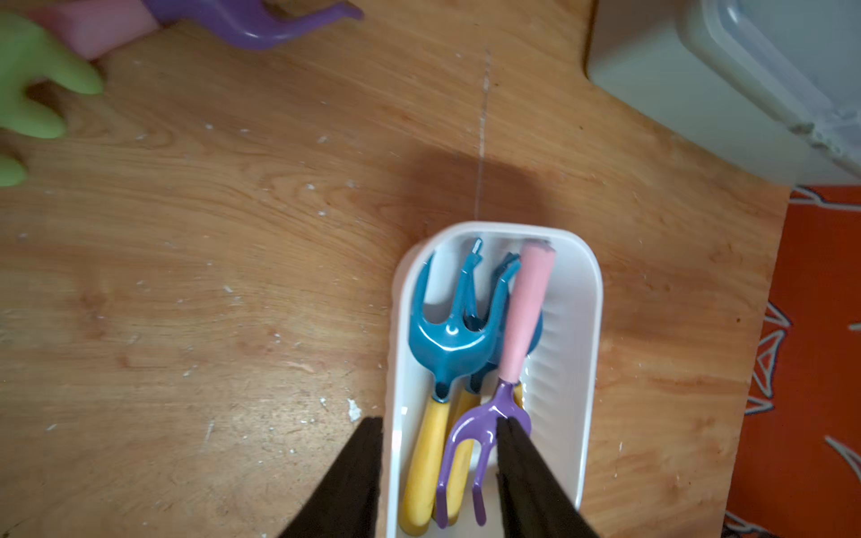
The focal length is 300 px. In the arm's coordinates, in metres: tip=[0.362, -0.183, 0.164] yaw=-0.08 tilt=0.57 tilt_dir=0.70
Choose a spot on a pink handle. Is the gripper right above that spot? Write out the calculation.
Pink handle: pixel (527, 307)
Going straight down, the gripper lands at: (355, 316)
Error right in the picture ≈ 0.122 m
Error up in the picture ≈ 0.005 m
Picture right, in the arm's axes = (cos(yaw), sin(yaw)) = (cos(-0.08), sin(-0.08)) = (0.997, -0.080)
Picture up, in the arm's axes = (-sin(yaw), cos(yaw)) = (0.080, 0.997)
Move = error right · picture right + error up · picture up = 0.122 · (0.997, -0.080) + 0.005 · (0.080, 0.997) = (0.122, -0.005) m
Goal = tip + move = (0.362, -0.183) + (0.122, -0.005) = (0.484, -0.188) m
Distance to move = √(0.122² + (-0.005)²) = 0.122 m
Lined up (within 0.02 m)? 0.122 ≥ 0.02, so no
